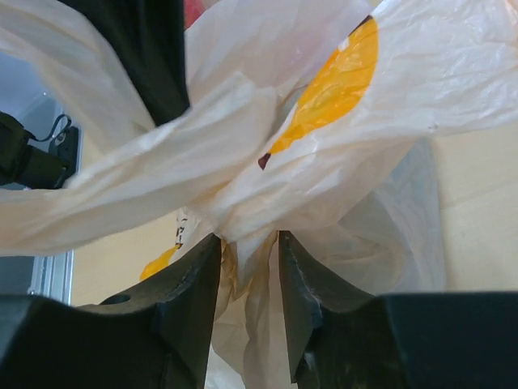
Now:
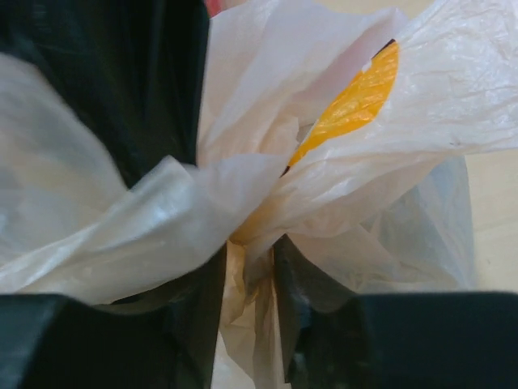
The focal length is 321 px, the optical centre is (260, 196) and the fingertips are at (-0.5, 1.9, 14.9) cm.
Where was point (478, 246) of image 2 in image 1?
[447, 223]
